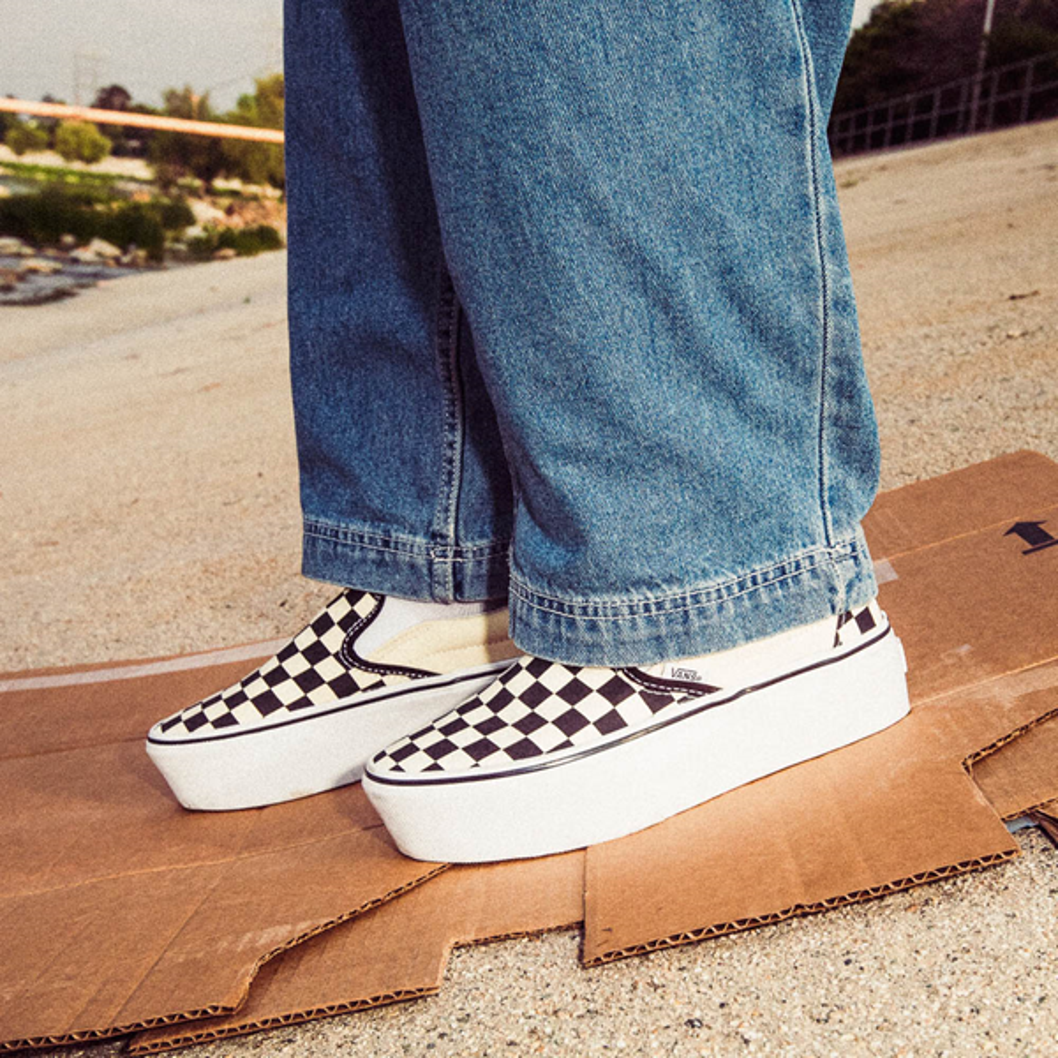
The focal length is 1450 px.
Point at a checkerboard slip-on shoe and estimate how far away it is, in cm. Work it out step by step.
Location: (628, 741)
Edge pixels: (379, 810), (903, 667)
Apparent size = √((903 − 379)² + (810 − 667)²) = 543 px
True size ≈ 25.7 cm
Depth = focal length × true size / apparent size = 1450 × 25.7 / 543 = 68.6 cm
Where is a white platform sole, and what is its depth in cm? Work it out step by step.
Location: (644, 769)
Edge pixels: (401, 843), (903, 690)
Apparent size = √((903 − 401)² + (843 − 690)²) = 525 px
True size ≈ 24.8 cm
Depth = focal length × true size / apparent size = 1450 × 24.8 / 525 = 68.5 cm
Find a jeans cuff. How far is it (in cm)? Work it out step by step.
Location: (693, 610)
Edge pixels: (517, 642), (873, 579)
Apparent size = √((873 − 517)² + (642 − 579)²) = 362 px
True size ≈ 16.8 cm
Depth = focal length × true size / apparent size = 1450 × 16.8 / 362 = 67.3 cm
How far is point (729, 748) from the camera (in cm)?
69.2
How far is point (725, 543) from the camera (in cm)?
66.2
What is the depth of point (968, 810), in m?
0.641
